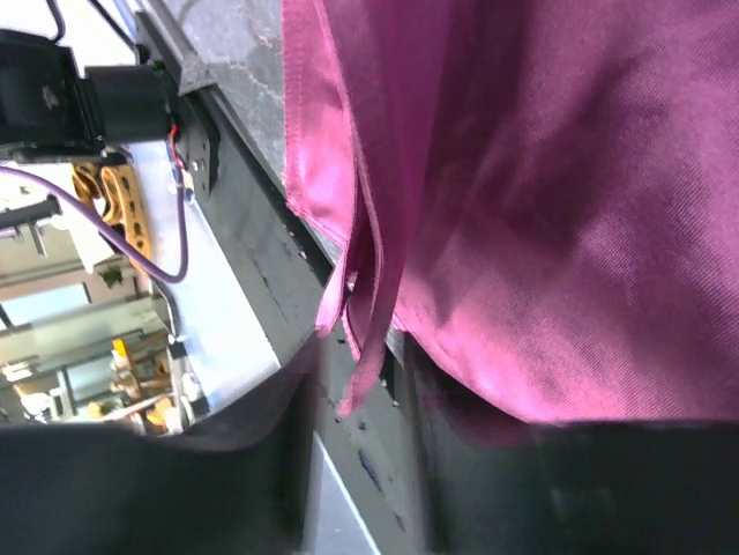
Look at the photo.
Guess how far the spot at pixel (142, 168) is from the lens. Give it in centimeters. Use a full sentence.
The spot at pixel (142, 168) lies at roughly 65 cm from the camera.
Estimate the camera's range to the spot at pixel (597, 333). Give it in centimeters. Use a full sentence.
The spot at pixel (597, 333) is at a depth of 12 cm.
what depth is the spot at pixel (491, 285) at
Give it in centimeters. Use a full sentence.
Seen from the camera, the spot at pixel (491, 285) lies at a depth of 15 cm.
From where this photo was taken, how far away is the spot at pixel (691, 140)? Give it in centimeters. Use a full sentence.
Looking through the camera, the spot at pixel (691, 140) is about 9 cm away.
